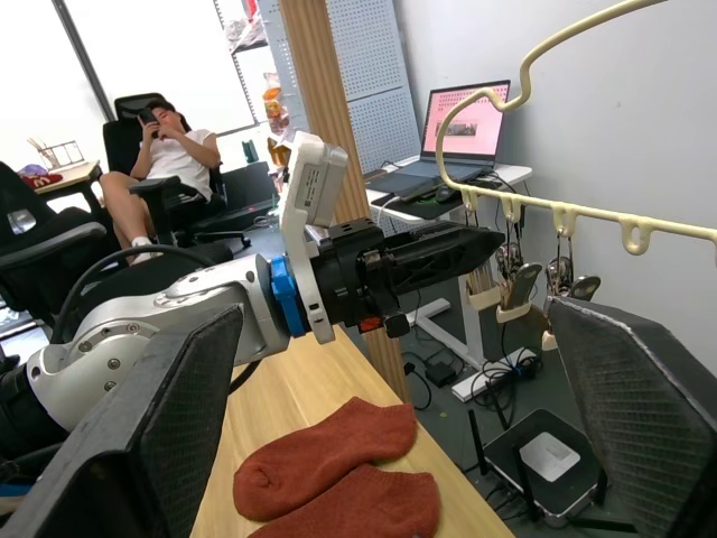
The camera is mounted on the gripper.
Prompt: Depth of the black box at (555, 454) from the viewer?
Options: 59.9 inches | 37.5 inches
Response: 37.5 inches

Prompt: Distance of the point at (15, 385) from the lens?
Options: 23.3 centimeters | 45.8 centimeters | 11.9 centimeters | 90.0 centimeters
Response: 23.3 centimeters

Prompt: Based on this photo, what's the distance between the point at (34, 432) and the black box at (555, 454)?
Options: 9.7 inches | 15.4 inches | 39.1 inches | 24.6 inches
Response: 39.1 inches

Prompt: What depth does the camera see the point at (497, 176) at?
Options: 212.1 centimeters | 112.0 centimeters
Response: 112.0 centimeters

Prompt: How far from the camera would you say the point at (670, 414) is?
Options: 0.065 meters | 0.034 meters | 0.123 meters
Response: 0.065 meters

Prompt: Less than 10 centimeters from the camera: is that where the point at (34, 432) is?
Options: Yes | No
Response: No

